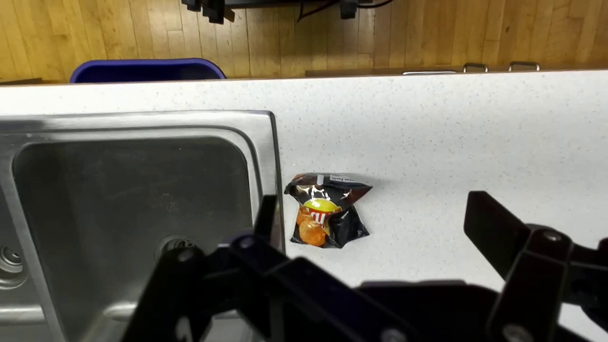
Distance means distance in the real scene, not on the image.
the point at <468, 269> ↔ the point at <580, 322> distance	9.5in.
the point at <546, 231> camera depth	4.7in.
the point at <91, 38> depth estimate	49.9in.
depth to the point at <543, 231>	4.7in.
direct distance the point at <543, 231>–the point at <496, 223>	0.7in.
